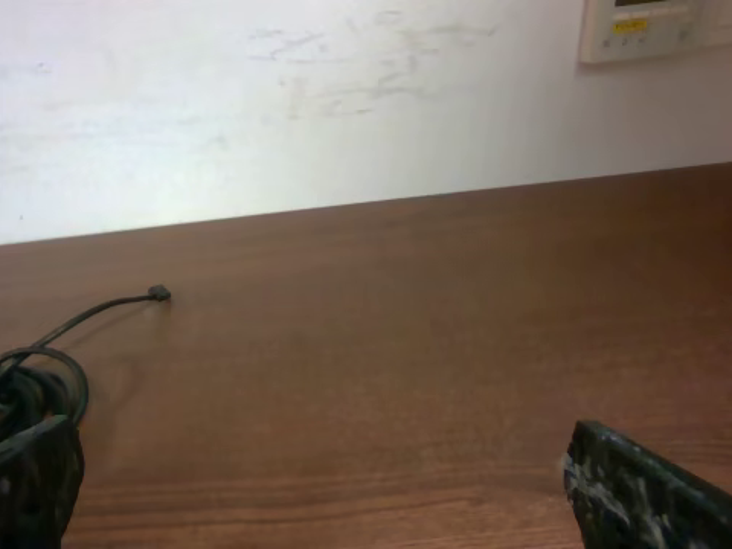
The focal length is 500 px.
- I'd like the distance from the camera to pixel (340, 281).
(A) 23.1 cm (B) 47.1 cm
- (B)
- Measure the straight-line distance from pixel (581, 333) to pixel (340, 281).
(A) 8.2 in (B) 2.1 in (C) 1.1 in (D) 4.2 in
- (A)
